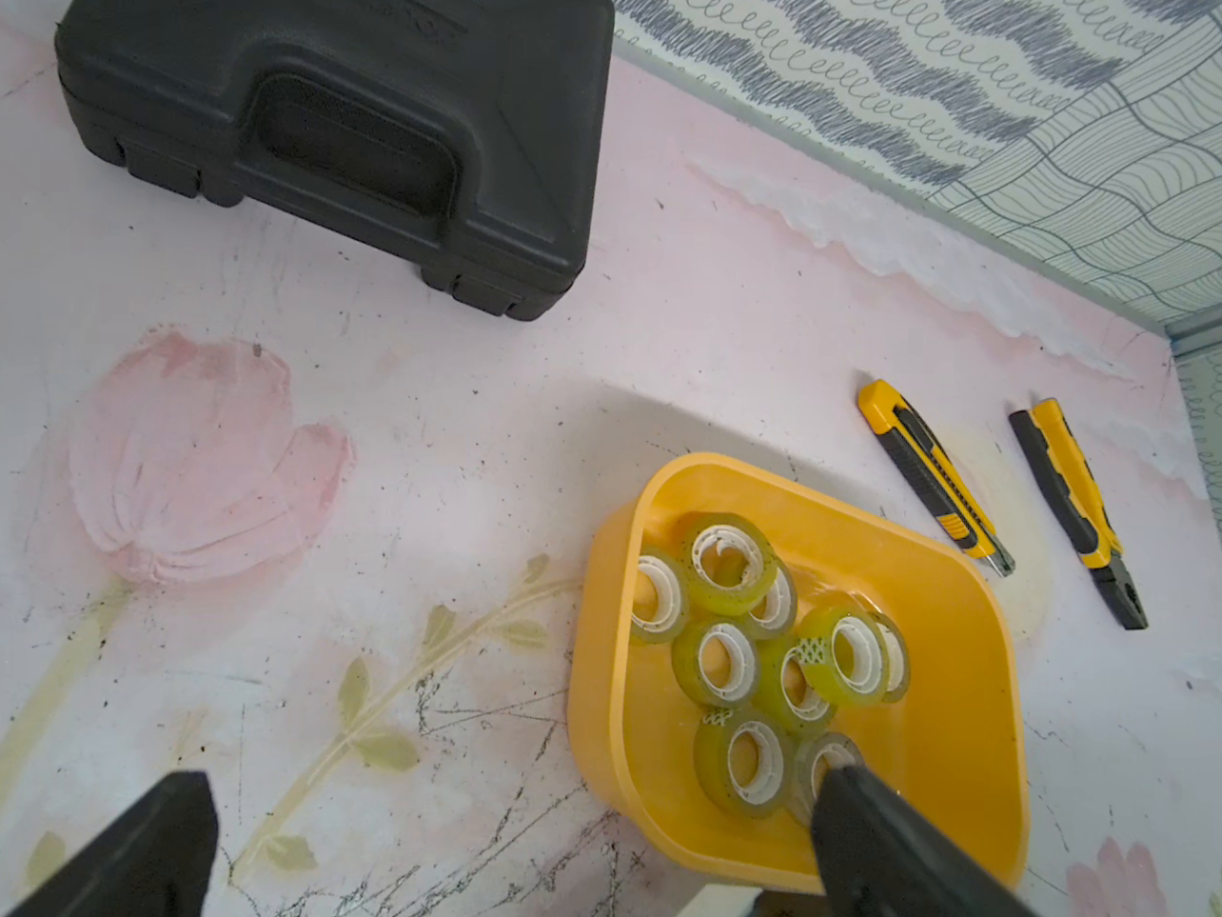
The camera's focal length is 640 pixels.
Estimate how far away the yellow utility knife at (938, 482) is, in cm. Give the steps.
Actual size ≈ 15.9 cm
Endpoints: (868, 384), (1005, 576)
Size in pixels = √((1005 − 868)² + (576 − 384)²) = 236 px
Depth = focal length × actual size / size in pixels = 640 × 15.9 / 236 = 43.1 cm
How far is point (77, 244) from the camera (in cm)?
28.1
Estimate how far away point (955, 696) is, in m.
0.36
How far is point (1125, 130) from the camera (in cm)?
50.0
